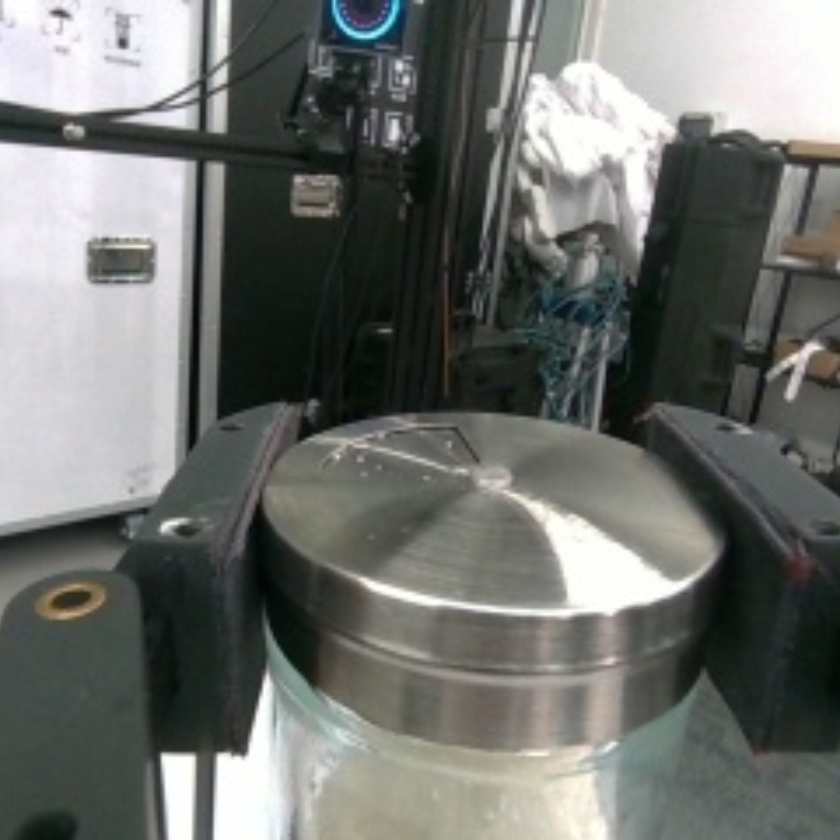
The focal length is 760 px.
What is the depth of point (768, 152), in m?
2.10
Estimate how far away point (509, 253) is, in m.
2.60
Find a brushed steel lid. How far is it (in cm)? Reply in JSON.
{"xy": [495, 551], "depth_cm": 7.4}
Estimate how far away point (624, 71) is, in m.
3.27
